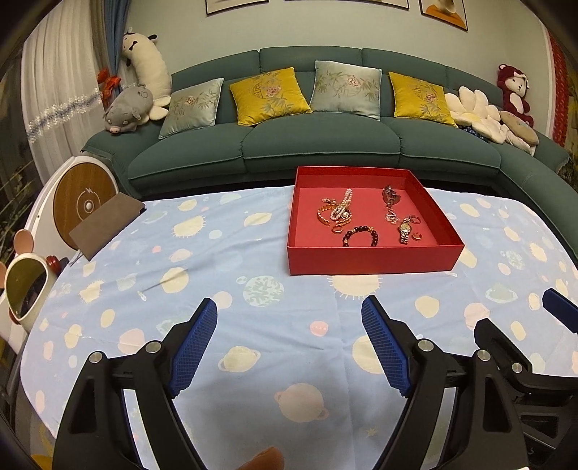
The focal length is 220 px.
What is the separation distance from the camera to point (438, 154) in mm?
810

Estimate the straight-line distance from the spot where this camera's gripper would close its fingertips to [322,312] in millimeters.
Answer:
129

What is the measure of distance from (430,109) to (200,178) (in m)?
1.36

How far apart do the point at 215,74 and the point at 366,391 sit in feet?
5.84

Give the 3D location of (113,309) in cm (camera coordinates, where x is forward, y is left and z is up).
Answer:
(25.4, 27.2, -10.2)

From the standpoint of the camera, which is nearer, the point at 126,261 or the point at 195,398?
the point at 195,398

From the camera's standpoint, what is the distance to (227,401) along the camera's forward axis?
6.77 inches

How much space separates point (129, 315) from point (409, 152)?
1.09 meters

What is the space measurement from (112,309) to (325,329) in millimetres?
314

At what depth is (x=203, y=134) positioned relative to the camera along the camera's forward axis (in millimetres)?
1006

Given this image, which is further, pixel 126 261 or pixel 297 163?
pixel 297 163

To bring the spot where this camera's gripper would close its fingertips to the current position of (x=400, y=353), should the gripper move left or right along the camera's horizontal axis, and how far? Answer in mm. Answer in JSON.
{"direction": "right", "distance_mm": 42}

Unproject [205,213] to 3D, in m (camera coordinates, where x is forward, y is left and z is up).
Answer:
(0.422, 0.170, 0.058)

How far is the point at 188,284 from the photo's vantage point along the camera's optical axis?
0.952ft

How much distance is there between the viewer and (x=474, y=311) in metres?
0.21

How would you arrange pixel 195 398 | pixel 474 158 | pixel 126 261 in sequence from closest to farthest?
pixel 195 398 < pixel 126 261 < pixel 474 158

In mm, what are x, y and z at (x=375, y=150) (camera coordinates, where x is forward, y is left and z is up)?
(853, -362, 394)

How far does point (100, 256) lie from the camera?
355mm

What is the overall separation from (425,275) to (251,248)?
0.26 metres

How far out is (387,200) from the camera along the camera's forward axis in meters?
0.40

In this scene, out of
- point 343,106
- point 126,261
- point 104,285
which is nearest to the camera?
point 104,285

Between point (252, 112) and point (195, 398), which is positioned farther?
point (252, 112)

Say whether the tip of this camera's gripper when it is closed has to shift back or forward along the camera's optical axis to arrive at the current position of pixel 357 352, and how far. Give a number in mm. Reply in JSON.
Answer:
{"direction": "forward", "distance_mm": 74}

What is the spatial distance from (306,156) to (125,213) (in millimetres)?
710

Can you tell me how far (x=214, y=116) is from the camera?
44.89 inches

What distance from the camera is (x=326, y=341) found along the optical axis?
0.715 feet

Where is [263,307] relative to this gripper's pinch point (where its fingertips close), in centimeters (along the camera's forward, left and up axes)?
(12.7, 3.2, -4.2)
